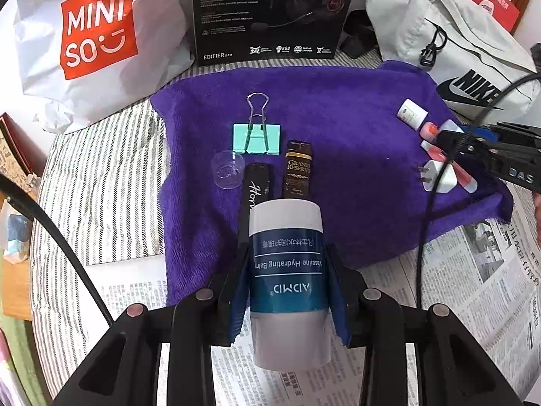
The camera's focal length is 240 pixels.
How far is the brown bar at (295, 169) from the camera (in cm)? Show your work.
True size ≈ 2.2 cm
Endpoints: (284, 169), (311, 171)
Size in the image = √((311 − 284)² + (171 − 169)²) = 27 px
Depth = focal length × true size / size in the image = 240 × 2.2 / 27 = 19.6 cm
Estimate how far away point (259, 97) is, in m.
0.239
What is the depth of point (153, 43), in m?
0.182
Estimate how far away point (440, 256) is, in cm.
18.6
